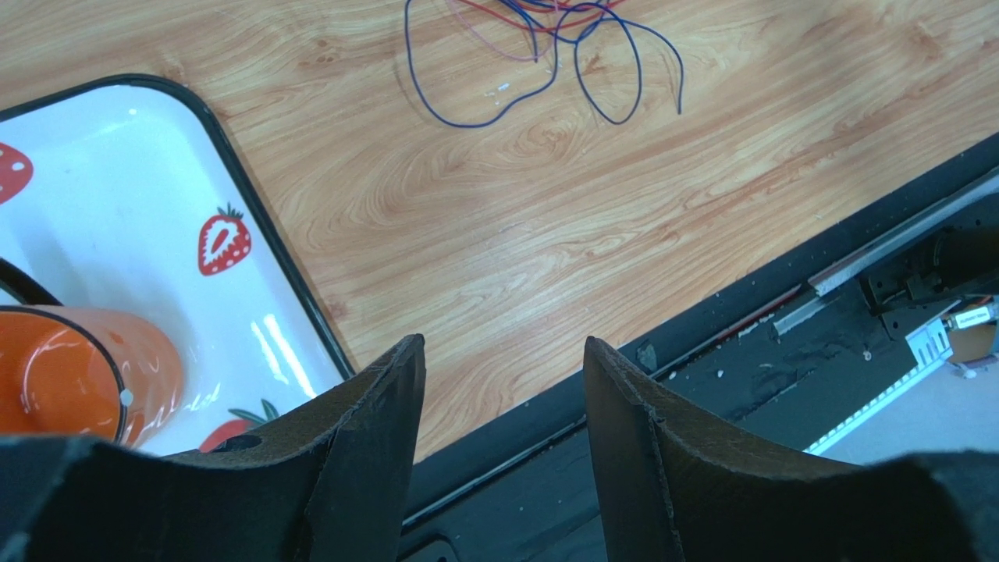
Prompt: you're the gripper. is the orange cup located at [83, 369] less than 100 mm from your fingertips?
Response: no

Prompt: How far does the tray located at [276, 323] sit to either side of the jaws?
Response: left: 144 mm

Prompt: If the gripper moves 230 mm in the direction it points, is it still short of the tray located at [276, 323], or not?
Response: no

